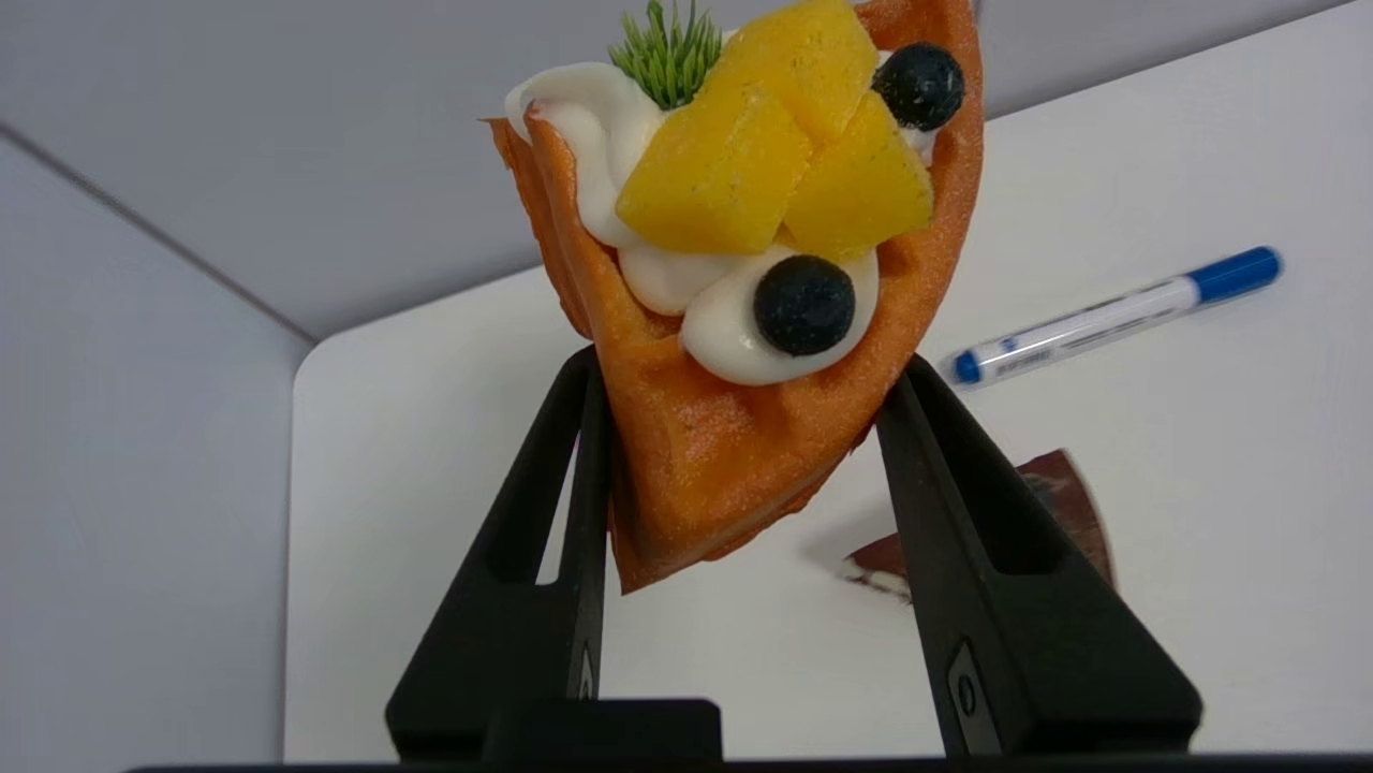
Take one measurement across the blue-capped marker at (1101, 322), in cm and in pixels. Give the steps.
Actual size ≈ 14.8 cm
Endpoints: (955, 374), (1279, 261)
Size in the image = √((1279 − 955)² + (374 − 261)²) = 343 px
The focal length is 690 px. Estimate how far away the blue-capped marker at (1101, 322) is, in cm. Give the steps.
Distance = focal length × actual size ÷ size in the image = 690 × 14.8 ÷ 343 = 29.8 cm
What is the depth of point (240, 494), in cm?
34.1
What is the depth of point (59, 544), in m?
0.252
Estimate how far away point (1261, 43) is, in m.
0.369
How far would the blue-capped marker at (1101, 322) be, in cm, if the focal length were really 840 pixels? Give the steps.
Distance = focal length × actual size ÷ size in the image = 840 × 14.8 ÷ 343 = 36.2 cm
